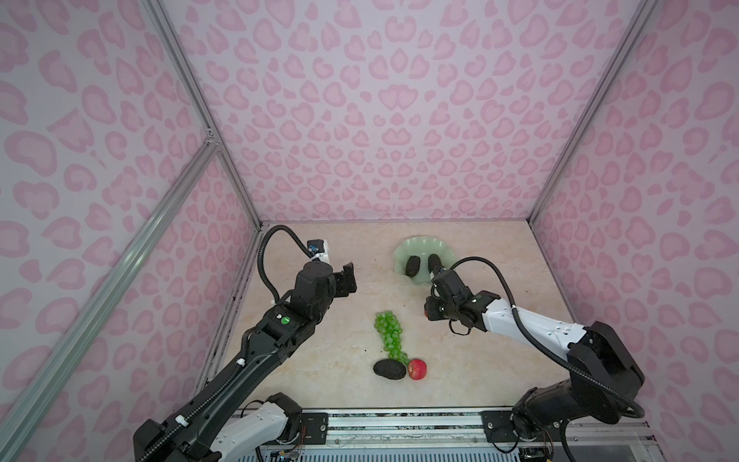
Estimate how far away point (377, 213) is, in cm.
124.4
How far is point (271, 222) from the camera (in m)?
1.263
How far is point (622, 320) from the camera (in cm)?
83.3
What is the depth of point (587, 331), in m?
0.470
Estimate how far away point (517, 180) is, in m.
1.116
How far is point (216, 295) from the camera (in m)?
0.995
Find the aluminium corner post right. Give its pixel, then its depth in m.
(588, 114), 0.891 m
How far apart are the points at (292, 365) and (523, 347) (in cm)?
70.5
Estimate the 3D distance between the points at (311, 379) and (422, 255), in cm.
56.1
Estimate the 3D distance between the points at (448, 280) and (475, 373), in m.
0.351
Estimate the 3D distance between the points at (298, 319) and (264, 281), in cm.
9.3
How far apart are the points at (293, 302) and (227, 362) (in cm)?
49.3
